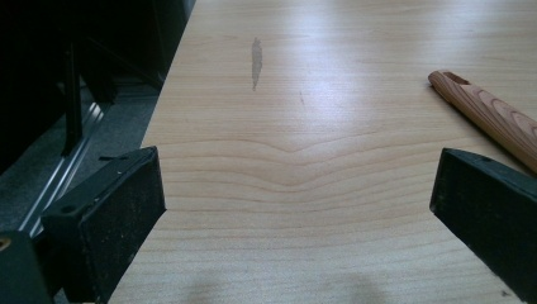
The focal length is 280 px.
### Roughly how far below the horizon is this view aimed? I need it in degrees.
47

